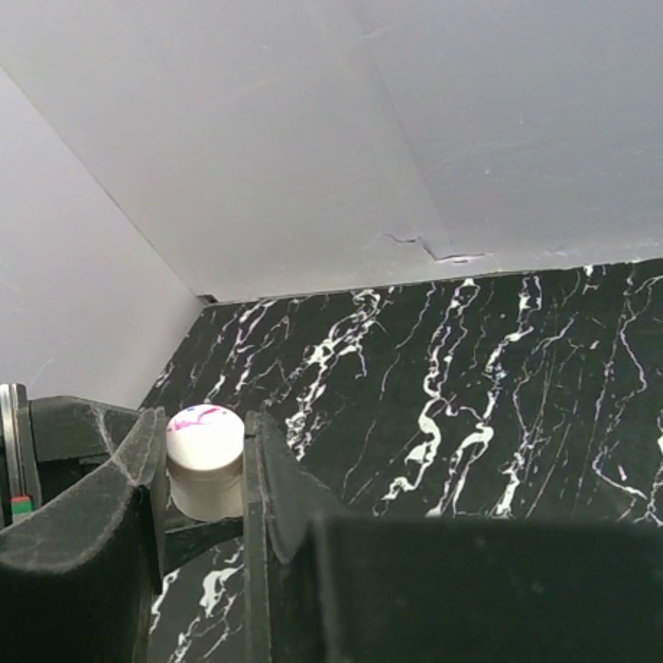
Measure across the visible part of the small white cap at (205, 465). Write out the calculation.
True size ≈ 2.4 cm
Opposite edges: (205, 405), (205, 520)
Size in the image = 520 − 405 = 115 px
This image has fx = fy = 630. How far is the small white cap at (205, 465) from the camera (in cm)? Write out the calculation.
Depth = focal length × true size ÷ size in the image = 630 × 2.4 ÷ 115 = 13.1 cm
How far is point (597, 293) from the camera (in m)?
0.496
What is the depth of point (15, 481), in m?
0.203
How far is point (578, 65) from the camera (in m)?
0.435
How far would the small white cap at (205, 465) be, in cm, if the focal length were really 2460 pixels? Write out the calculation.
Depth = focal length × true size ÷ size in the image = 2460 × 2.4 ÷ 115 = 51.3 cm
